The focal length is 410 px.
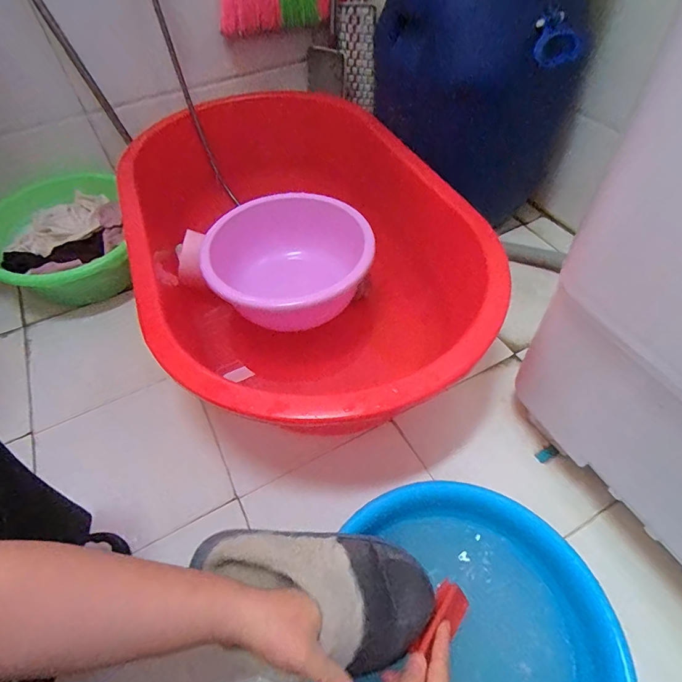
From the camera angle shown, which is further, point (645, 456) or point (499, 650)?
point (645, 456)

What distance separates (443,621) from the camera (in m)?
0.442

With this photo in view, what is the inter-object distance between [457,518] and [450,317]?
0.411m

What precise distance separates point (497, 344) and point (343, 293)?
0.345 meters

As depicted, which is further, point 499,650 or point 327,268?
point 327,268

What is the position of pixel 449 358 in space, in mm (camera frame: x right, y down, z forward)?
(138, 22, 524)

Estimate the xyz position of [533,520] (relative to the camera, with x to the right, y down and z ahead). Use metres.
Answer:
(0.239, 0.223, 0.510)

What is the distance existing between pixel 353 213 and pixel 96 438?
632mm

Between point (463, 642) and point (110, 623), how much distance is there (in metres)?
0.396

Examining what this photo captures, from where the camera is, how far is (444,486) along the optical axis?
540 mm

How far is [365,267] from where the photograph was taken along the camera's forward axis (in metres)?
0.683

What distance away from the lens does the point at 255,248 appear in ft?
2.615

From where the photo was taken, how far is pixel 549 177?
953mm

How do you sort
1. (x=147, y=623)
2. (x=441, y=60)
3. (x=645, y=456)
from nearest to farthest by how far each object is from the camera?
(x=147, y=623) < (x=645, y=456) < (x=441, y=60)

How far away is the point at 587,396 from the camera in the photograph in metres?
0.658

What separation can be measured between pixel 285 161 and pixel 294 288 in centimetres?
55.1

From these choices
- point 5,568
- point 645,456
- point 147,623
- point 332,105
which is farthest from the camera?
point 332,105

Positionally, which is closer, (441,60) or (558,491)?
(558,491)

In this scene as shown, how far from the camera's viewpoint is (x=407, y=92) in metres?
0.840

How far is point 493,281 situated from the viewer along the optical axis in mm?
595

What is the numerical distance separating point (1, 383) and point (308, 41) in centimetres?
109.8

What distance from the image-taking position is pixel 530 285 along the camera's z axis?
89.3 cm

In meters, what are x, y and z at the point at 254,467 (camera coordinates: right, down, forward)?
(-0.147, 0.215, 0.700)
